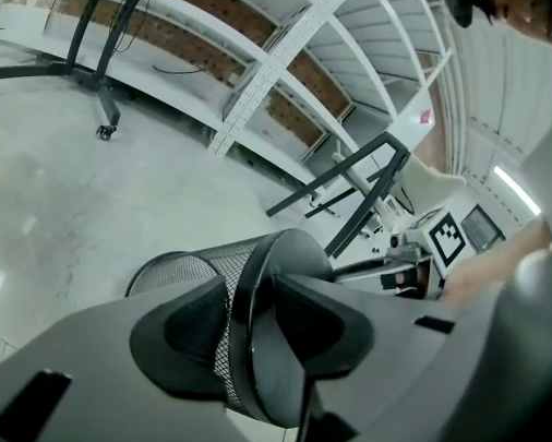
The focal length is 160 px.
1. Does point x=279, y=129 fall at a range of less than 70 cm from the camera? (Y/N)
N
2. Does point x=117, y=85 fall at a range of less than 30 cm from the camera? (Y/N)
N
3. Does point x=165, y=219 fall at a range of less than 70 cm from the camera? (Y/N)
Y
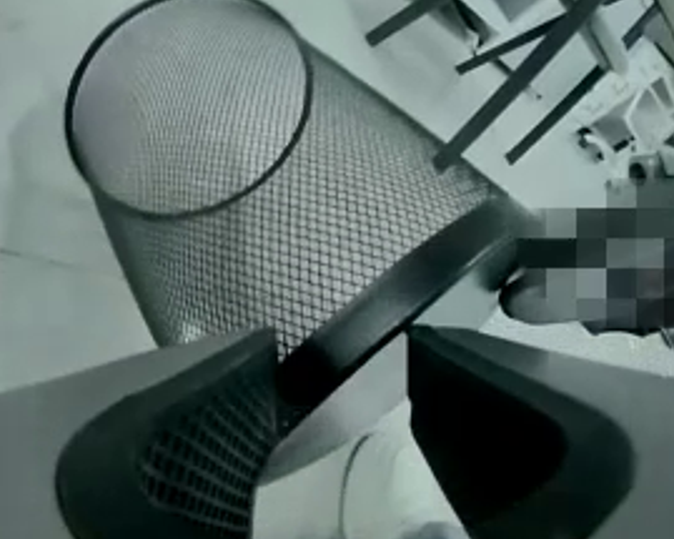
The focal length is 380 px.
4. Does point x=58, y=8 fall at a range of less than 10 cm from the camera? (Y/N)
N
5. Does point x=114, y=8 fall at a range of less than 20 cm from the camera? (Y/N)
N
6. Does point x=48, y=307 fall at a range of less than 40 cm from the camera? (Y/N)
Y
